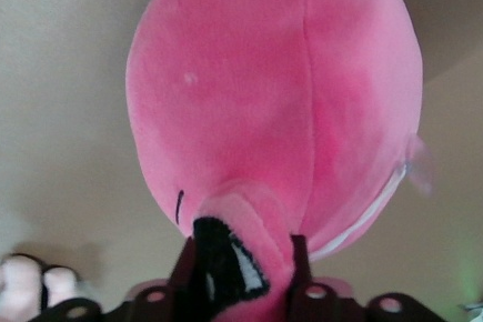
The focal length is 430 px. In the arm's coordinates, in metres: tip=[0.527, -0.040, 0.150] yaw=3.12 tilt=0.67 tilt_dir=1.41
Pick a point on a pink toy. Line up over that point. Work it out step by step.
Pink toy: at (273, 78)
Where the gripper would land: (281, 25)
Offset right in the image ~ 0.008 m
Offset up in the image ~ 0.060 m, ignoring height (the point only appears below the landing spot because of the viewpoint)
Image right, in the arm's axes = (cos(yaw), sin(yaw)) = (cos(3.12), sin(3.12)) = (-1.000, 0.022)
Image up, in the arm's axes = (-sin(yaw), cos(yaw)) = (-0.022, -1.000)
Move = offset right * image right + offset up * image up = 0.008 * (-1.000, 0.022) + 0.060 * (-0.022, -1.000) = (-0.009, -0.060) m
Target = tip + move = (0.527, -0.040) + (-0.009, -0.060) = (0.518, -0.100) m
Distance to move = sqrt((-0.009)**2 + (-0.060)**2) = 0.061 m
Lined up before moving (within 0.02 m)? 0.061 >= 0.02, so no
